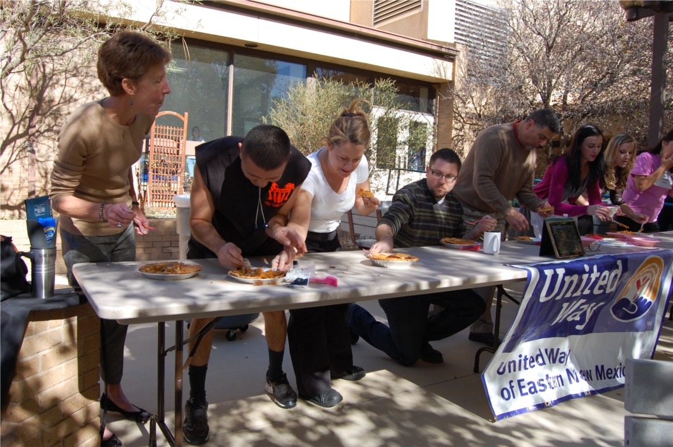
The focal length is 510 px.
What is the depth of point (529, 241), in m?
4.066
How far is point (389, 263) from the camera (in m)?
2.693
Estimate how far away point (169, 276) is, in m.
2.164
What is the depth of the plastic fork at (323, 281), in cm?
226.4
